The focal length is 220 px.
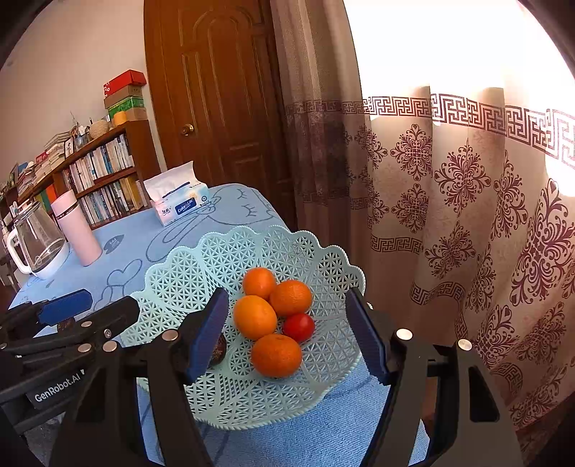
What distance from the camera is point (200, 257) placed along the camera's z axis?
24.2cm

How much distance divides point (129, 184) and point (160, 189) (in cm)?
88.2

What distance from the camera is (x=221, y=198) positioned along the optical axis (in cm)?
47.9

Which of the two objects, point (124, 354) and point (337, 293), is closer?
point (124, 354)

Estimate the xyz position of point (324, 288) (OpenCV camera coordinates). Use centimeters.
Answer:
(3.8, 5.2, 21.0)

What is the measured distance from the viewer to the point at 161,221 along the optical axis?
413 mm

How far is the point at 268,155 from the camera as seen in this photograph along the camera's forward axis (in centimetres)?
124.1

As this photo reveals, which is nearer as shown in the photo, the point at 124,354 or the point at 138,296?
the point at 124,354

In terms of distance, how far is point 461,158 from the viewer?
0.257 metres

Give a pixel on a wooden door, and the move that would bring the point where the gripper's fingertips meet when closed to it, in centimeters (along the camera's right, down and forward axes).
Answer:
[223,90], offset (-35.0, -85.9, 89.1)

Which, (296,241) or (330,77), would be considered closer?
(296,241)

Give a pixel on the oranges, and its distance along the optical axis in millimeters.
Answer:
(255, 316), 172 millimeters

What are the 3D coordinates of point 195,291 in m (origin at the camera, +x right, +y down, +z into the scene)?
(-0.099, 0.062, 0.225)

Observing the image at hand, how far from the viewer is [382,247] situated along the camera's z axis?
24.43 inches

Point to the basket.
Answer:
(201, 266)

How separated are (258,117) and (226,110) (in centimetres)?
19.4

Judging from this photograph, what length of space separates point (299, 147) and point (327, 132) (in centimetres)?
14.9

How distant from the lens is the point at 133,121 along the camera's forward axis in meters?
0.862

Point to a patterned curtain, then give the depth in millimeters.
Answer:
[449, 187], 290 millimeters

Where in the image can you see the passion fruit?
(218, 352)

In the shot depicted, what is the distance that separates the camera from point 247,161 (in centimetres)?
124.4

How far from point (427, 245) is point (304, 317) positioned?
332mm

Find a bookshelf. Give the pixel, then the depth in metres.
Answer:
(104, 169), 0.970 metres
